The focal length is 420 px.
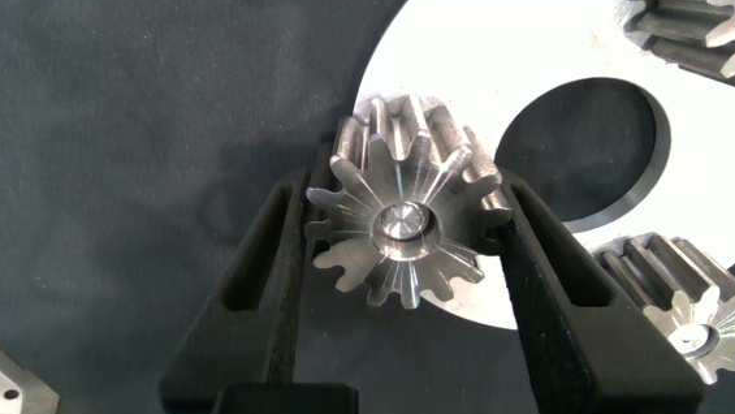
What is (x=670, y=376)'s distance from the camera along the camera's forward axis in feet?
0.21

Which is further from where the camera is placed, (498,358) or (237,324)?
(498,358)

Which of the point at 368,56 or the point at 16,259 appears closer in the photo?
the point at 368,56

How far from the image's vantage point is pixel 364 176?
0.315 feet

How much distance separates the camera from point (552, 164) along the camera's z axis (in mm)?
134

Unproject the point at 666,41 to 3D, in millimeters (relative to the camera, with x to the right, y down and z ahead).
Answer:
(74, -41, 104)

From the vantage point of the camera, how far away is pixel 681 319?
11.9 centimetres

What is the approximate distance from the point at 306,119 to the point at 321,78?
1.4cm

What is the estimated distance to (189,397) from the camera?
6.3 centimetres

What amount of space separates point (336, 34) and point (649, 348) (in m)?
0.10

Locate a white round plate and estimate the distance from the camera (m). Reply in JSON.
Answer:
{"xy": [457, 43], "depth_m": 0.111}

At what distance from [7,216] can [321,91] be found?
130mm

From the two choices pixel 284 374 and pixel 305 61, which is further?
pixel 305 61

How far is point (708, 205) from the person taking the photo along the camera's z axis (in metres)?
0.13

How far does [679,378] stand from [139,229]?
16.0 centimetres

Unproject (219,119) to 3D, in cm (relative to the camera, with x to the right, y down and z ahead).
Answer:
(-4.7, -2.8, 13.2)

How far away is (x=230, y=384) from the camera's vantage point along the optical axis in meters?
0.06

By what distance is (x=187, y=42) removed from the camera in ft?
0.40

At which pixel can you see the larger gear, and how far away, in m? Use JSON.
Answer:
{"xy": [402, 219], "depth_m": 0.107}
